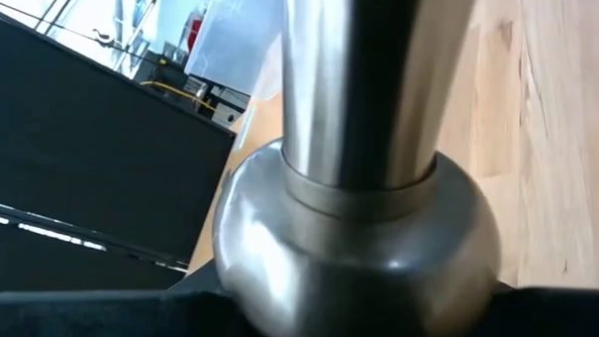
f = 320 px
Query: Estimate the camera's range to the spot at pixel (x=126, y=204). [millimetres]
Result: 1037 millimetres
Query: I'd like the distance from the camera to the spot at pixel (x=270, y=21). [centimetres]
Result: 67.1 centimetres
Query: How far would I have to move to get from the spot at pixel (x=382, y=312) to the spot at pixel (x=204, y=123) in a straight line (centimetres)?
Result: 117.5 centimetres
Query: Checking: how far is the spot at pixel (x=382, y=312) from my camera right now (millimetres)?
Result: 52 millimetres
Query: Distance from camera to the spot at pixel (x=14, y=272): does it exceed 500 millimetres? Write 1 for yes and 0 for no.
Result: 1
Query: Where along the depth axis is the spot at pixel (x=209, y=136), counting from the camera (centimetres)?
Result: 117.2 centimetres
